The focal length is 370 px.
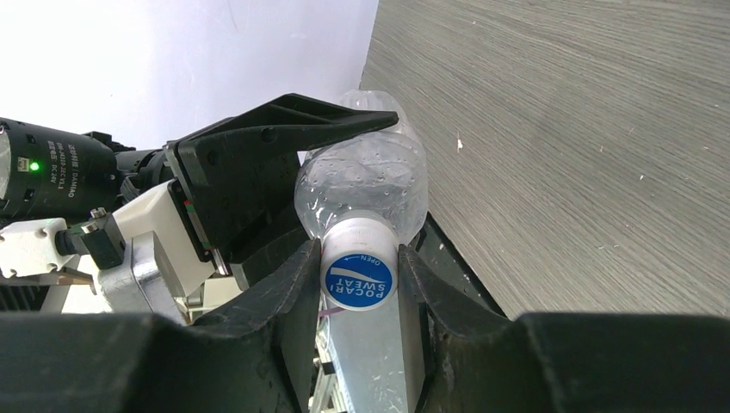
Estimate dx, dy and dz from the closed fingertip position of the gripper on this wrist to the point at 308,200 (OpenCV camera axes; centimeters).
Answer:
(-2.5, -2.0, 3.1)

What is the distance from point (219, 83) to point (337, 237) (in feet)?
2.064

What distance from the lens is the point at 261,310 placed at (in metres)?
0.079

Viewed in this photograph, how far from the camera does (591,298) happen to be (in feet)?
0.902

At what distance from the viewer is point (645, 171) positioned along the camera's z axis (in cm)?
23.9

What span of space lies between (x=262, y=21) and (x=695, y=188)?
63.1cm

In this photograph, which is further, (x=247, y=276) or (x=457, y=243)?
(x=457, y=243)

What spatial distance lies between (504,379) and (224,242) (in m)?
0.188

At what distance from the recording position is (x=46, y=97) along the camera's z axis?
59.3 centimetres

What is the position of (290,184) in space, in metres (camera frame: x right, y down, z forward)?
(-0.053, -0.016, 0.258)

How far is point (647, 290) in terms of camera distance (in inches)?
9.42

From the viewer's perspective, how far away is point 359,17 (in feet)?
2.207

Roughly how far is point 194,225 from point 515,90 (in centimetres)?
29.3

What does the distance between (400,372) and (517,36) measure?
0.460m

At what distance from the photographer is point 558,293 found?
0.990 feet

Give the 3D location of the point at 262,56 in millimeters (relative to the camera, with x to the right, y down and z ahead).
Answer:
(-187, -270, 660)

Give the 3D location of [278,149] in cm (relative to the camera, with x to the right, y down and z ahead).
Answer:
(-4.8, -3.2, 20.1)

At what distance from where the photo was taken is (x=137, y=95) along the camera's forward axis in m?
0.632

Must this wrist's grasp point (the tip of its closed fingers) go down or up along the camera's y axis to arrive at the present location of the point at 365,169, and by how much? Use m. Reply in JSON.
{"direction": "up", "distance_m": 0.035}

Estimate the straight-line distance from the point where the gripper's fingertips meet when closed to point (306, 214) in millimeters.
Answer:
44

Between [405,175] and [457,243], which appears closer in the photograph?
[405,175]

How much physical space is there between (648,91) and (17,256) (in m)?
0.341

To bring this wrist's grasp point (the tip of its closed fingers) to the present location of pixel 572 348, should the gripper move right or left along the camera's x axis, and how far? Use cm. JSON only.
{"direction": "right", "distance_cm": 2.1}

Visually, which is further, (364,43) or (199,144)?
(364,43)

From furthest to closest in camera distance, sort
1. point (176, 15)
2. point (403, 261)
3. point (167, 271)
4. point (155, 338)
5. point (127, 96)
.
point (127, 96) → point (176, 15) → point (167, 271) → point (403, 261) → point (155, 338)

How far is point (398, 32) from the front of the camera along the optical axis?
54.3 cm

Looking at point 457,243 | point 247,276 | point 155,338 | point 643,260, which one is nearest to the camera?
point 155,338
